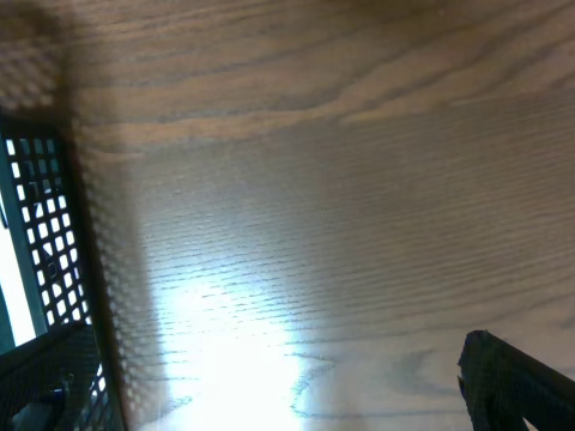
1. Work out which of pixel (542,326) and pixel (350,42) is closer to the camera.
pixel (350,42)
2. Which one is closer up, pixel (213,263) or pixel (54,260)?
pixel (54,260)
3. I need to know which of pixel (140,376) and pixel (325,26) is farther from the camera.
pixel (140,376)
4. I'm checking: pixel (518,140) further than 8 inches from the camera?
yes
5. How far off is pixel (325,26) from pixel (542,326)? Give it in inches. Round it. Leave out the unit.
11
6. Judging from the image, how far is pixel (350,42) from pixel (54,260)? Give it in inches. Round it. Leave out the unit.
9
